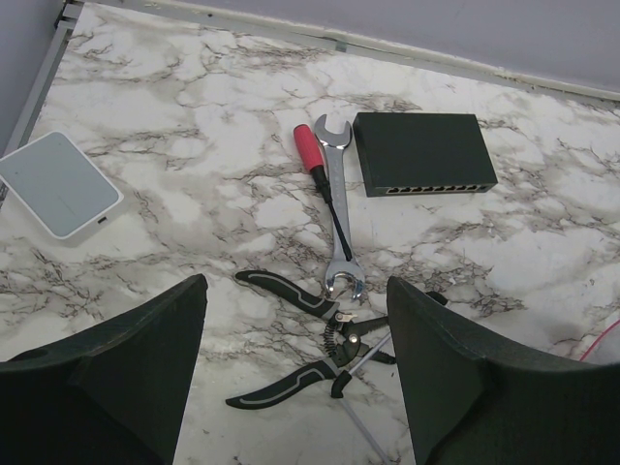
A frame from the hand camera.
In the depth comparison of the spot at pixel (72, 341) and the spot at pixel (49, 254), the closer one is the spot at pixel (72, 341).
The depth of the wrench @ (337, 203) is 41.7 centimetres.
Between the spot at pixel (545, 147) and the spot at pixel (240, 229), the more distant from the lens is the spot at pixel (545, 147).
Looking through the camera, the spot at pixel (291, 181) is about 42.3 centimetres away.
